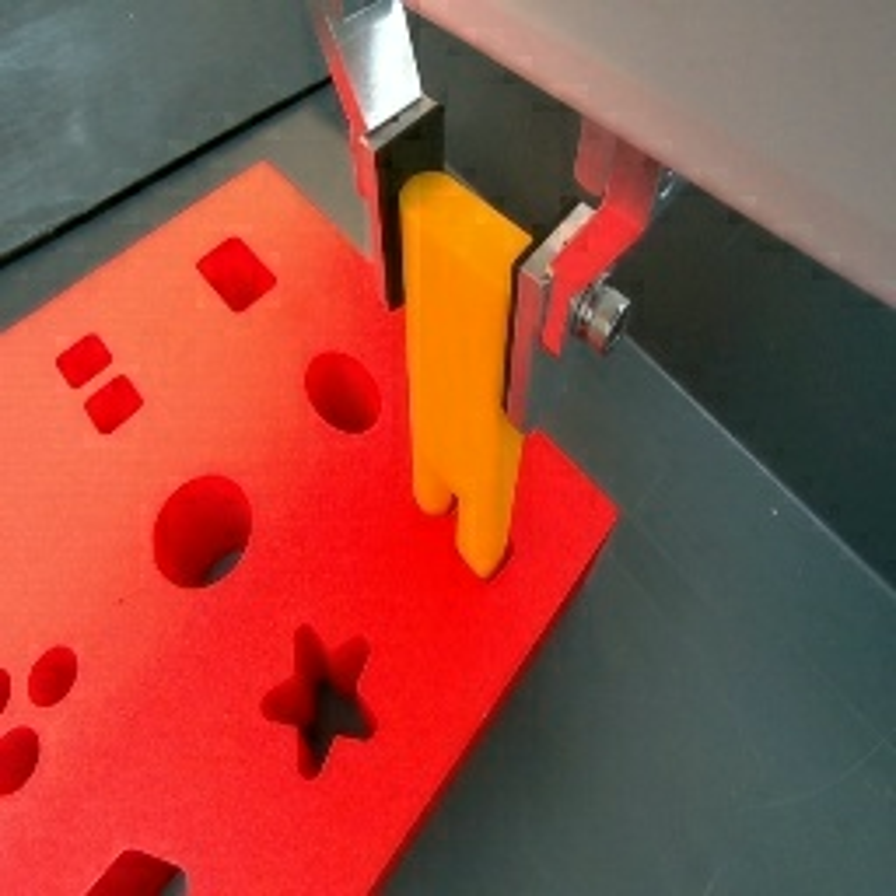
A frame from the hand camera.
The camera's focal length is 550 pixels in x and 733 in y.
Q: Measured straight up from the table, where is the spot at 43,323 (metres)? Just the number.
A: 0.052
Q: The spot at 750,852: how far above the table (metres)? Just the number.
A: 0.000
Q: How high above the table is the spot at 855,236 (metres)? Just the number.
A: 0.190
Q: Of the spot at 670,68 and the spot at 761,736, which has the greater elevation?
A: spot at 670,68
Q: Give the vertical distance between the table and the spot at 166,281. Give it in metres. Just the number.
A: 0.051
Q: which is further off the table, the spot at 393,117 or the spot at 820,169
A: spot at 820,169
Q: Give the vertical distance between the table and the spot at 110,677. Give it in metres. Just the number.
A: 0.046
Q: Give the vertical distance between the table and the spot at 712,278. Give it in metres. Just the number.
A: 0.046
